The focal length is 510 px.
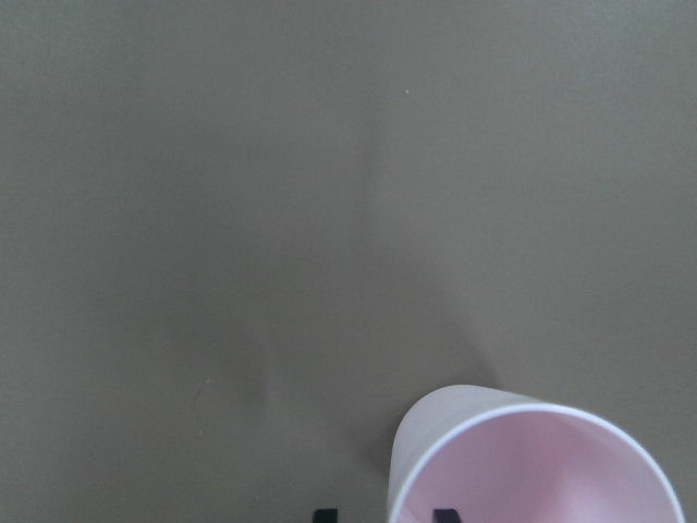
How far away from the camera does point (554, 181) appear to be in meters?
0.21

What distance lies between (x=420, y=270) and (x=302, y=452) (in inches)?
3.48

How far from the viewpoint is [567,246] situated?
0.691ft

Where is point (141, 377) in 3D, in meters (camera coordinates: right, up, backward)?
(-0.085, -0.046, -0.206)

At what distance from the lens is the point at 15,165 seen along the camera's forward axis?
0.691ft

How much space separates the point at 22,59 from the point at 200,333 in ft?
0.46

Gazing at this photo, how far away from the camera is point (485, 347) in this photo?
0.21 meters

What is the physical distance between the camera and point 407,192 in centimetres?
21.1

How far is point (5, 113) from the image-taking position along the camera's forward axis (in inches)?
8.34

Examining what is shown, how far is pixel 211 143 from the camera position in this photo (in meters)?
0.21

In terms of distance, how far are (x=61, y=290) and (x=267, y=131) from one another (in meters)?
0.11

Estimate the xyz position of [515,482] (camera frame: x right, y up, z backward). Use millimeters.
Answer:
(67, -87, -202)

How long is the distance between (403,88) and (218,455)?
0.556 feet

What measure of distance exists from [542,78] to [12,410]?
0.26m

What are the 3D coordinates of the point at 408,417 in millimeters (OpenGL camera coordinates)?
(24, -61, -200)

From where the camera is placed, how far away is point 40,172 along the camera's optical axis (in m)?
0.21

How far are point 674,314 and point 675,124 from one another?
0.08 m

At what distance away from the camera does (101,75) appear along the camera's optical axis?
8.39 inches
